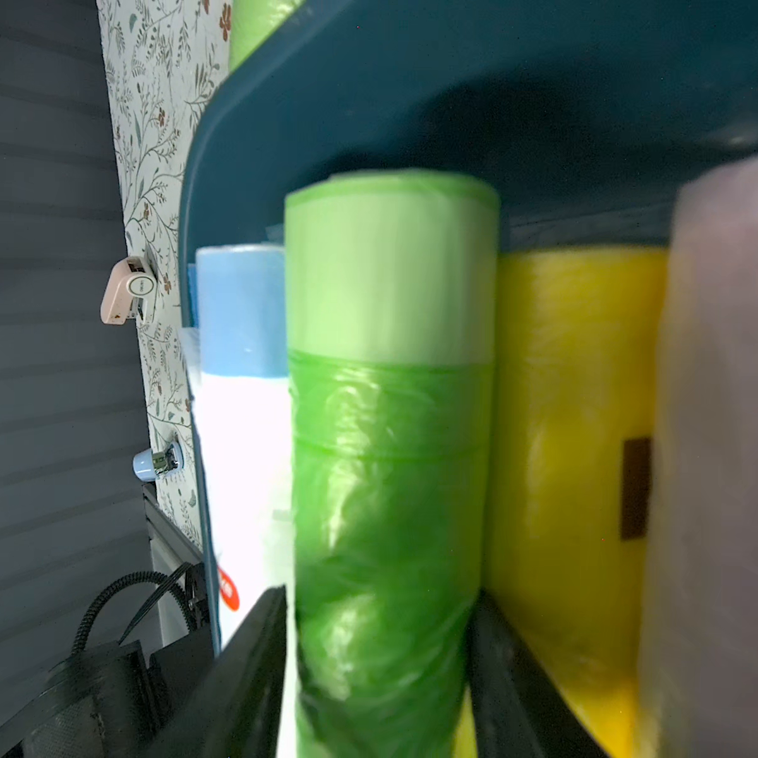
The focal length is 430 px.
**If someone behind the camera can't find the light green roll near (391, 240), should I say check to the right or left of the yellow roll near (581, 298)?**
left

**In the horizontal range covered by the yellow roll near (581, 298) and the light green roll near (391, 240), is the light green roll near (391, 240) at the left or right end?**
left

